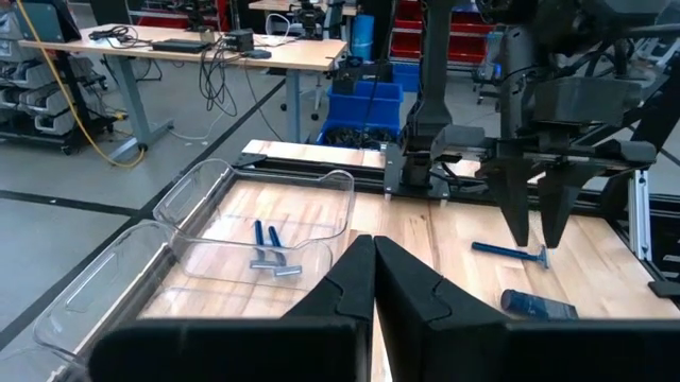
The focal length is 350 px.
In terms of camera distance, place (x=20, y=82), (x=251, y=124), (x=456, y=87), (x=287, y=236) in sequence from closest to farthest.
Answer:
(x=287, y=236) < (x=20, y=82) < (x=251, y=124) < (x=456, y=87)

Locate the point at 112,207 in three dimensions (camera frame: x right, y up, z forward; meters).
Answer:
(-1.319, -0.077, 1.948)

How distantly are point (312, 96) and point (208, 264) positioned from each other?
124.06 inches

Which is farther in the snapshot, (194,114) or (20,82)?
(194,114)

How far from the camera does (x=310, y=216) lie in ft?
2.025

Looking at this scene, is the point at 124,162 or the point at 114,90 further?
the point at 114,90

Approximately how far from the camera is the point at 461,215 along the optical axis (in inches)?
25.07

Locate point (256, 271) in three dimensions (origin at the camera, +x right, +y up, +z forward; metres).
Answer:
(-0.121, -0.109, 0.484)

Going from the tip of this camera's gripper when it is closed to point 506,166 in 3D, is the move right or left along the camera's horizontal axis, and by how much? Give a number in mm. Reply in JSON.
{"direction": "right", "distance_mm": 130}

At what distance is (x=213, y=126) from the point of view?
9.515ft

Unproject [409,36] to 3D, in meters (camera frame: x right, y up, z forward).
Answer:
(0.796, 1.876, 4.075)

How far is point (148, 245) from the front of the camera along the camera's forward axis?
1.460 feet

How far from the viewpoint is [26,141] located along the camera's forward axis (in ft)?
8.222

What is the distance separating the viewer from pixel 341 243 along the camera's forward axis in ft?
1.830

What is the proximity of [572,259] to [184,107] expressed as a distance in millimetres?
3377

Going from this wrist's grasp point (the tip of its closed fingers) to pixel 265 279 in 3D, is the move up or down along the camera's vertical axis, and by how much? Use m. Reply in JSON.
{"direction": "down", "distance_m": 0.103}

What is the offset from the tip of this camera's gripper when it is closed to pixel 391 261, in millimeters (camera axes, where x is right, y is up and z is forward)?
(2, 2, -24)

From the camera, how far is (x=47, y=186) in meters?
2.093

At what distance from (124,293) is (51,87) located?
2.612m

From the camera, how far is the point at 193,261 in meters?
0.491

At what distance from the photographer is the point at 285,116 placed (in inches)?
125.35

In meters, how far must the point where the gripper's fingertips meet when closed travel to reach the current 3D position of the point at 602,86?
0.238

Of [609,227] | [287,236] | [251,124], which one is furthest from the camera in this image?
[251,124]

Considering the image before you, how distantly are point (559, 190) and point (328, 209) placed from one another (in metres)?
0.403

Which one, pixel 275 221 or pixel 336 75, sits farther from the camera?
pixel 336 75

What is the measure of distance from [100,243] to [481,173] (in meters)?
1.956

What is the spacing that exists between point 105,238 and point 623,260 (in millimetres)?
2053
